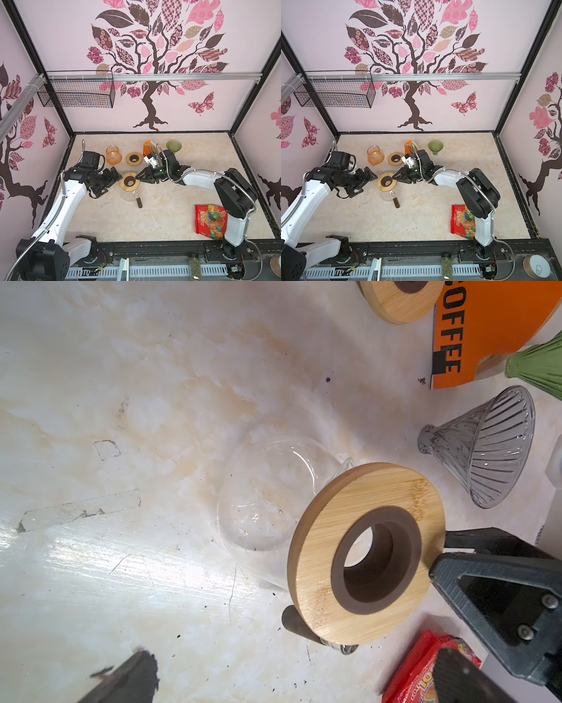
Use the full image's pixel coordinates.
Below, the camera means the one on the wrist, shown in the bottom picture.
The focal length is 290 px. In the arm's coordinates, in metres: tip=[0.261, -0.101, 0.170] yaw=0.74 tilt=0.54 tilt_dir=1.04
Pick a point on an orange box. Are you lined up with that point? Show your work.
Orange box: pixel (505, 311)
Going straight down, the gripper lands at: (183, 513)
Gap right in the image ≈ 0.265 m
Gap up in the image ≈ 0.147 m
Image right, in the arm's axes = (cos(yaw), sin(yaw)) = (cos(0.74), sin(0.74)) = (0.738, 0.674)
Image up, in the arm's axes = (-sin(yaw), cos(yaw)) = (-0.674, 0.738)
Move = gap right · image right + gap up · image up = 0.265 · (0.738, 0.674) + 0.147 · (-0.674, 0.738) = (0.096, 0.287) m
Goal = tip + move = (0.261, -0.101) + (0.096, 0.287) = (0.357, 0.186) m
Length of the move = √(0.096² + 0.287²) = 0.303 m
Lined up (within 0.02 m)? 0.303 ≥ 0.02, so no
